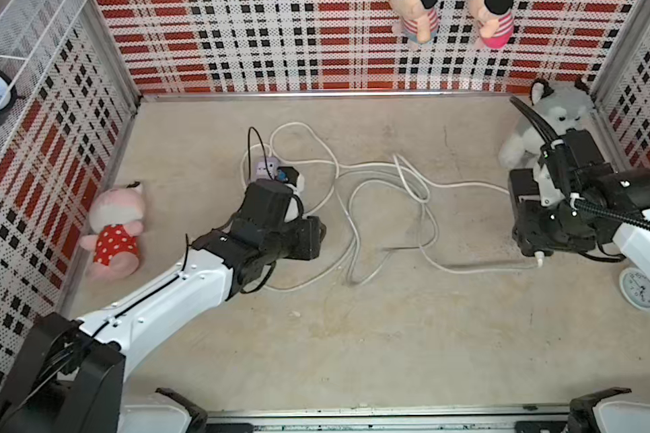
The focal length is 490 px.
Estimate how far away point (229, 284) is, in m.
0.595
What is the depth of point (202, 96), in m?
1.284
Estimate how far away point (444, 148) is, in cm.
114.7
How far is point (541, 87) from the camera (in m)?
0.950
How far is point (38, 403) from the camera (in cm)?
43.8
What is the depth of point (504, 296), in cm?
91.1
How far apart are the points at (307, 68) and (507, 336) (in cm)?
75.5
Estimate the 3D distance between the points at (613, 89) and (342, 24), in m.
0.686
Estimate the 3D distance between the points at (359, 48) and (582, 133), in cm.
67.1
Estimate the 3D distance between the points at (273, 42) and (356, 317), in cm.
65.2
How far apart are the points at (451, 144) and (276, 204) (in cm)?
57.9
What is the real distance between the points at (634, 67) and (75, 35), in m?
1.246
